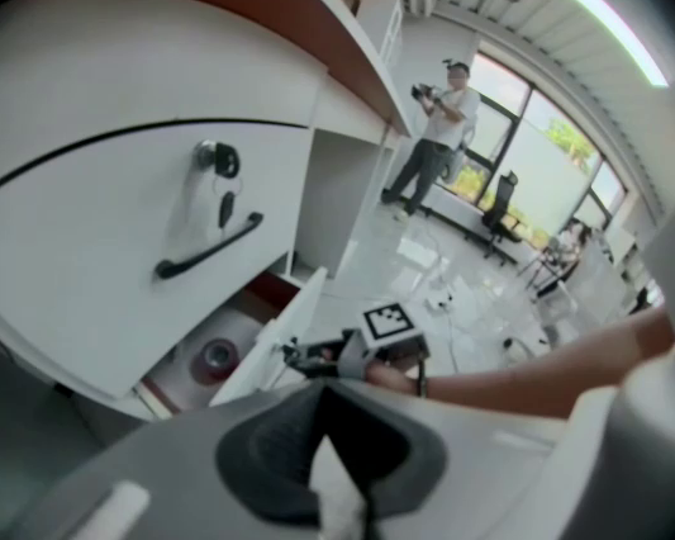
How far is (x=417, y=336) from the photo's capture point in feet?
0.648

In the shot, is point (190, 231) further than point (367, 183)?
No

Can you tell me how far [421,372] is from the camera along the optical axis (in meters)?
0.199

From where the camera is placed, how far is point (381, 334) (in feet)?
0.665

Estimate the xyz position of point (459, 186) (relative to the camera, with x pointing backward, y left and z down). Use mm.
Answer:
(-2653, -1905, -1319)

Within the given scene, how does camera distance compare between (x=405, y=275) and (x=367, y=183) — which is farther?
(x=405, y=275)

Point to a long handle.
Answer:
[209, 247]

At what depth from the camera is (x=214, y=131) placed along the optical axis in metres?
0.098

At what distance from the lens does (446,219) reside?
2656 mm

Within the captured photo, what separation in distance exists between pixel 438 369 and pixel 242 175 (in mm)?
977

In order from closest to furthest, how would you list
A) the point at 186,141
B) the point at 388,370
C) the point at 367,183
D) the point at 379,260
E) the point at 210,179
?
the point at 186,141
the point at 210,179
the point at 388,370
the point at 367,183
the point at 379,260

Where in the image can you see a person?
(437, 128)

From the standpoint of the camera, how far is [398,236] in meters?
1.664

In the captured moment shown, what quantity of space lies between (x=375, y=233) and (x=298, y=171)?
1376mm

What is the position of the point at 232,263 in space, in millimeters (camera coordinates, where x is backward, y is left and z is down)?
(-183, 110, -9)

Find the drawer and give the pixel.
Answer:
[280, 334]

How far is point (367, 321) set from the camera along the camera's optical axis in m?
0.222

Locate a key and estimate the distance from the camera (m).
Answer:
[220,164], 0.095 m

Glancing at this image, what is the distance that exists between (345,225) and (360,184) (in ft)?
0.591

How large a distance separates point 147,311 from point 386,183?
2.951 meters

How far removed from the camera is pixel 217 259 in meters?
0.158
